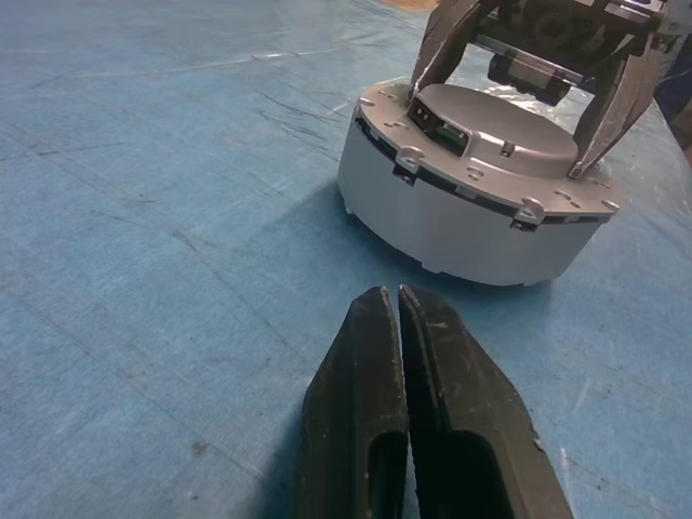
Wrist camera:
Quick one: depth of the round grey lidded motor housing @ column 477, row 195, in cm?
11.4 cm

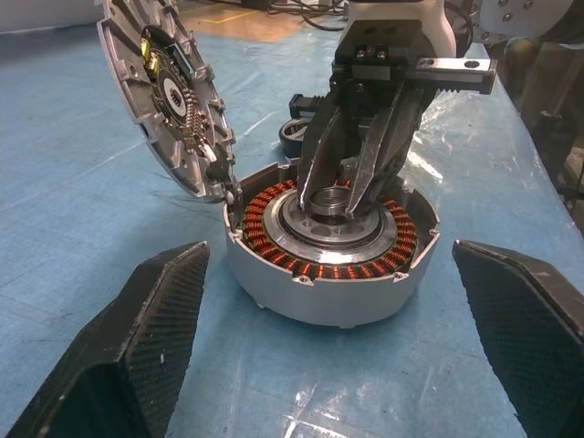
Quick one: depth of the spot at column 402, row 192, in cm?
17.0 cm

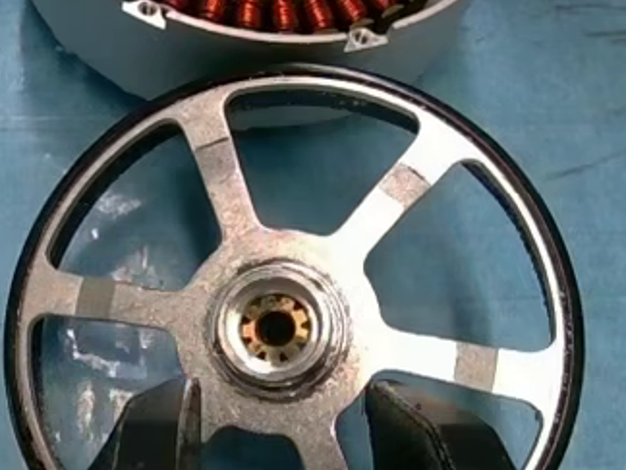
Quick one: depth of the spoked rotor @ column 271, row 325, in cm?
10.6 cm

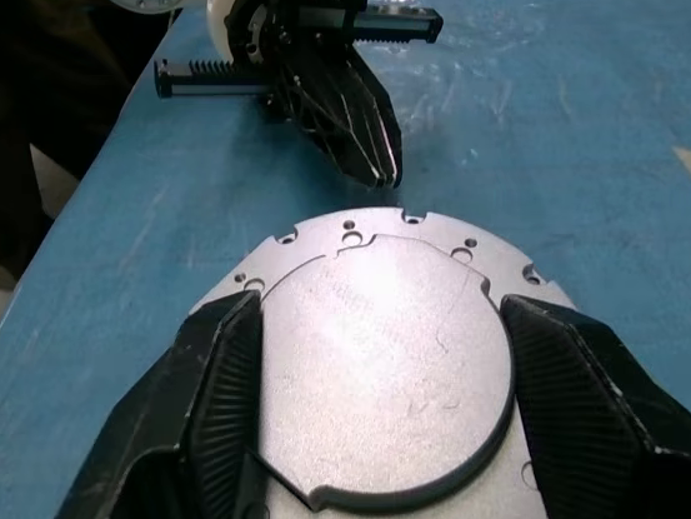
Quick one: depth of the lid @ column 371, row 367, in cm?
9.3 cm

